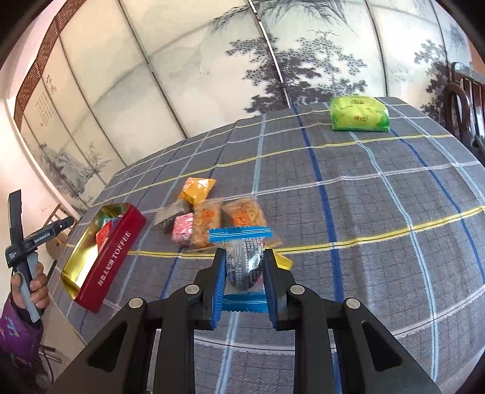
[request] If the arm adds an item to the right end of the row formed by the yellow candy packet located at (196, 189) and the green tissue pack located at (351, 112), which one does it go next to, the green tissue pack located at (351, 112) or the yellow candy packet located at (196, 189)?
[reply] The green tissue pack
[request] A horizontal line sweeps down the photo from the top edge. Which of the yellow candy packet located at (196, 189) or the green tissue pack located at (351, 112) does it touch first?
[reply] The green tissue pack
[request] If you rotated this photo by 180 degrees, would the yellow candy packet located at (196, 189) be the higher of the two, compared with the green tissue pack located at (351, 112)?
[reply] Yes
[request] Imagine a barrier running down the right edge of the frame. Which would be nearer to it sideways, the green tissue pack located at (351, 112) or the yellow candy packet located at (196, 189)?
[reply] The green tissue pack
